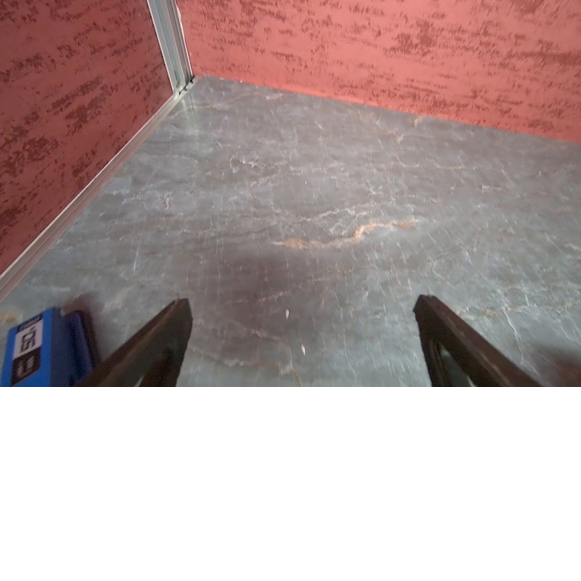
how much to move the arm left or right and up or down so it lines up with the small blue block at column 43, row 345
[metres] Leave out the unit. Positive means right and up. -0.166, -0.070
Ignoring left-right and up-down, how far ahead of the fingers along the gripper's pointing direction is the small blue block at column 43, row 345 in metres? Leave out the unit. 0.026
